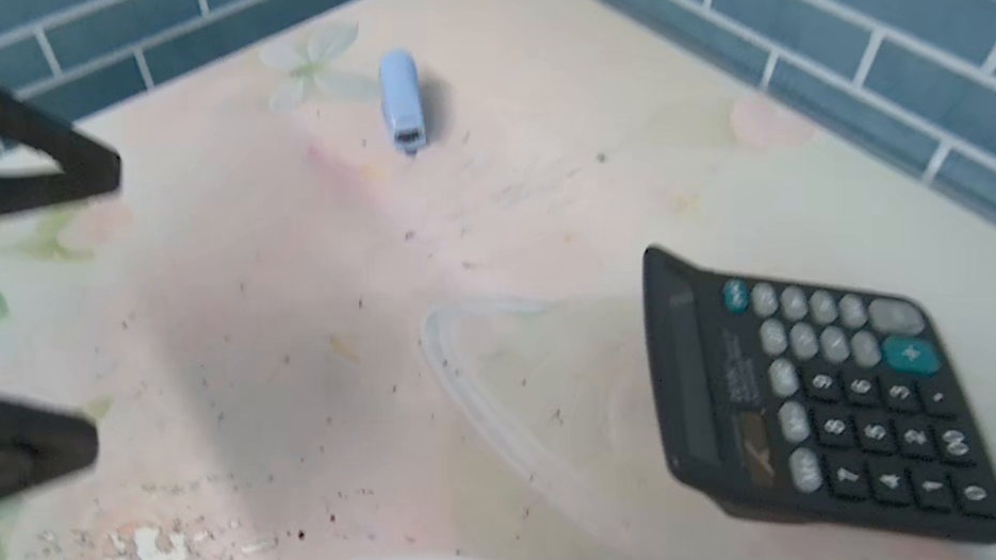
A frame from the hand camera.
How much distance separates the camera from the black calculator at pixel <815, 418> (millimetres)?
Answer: 309mm.
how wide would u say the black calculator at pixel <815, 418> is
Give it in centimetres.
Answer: 15cm.
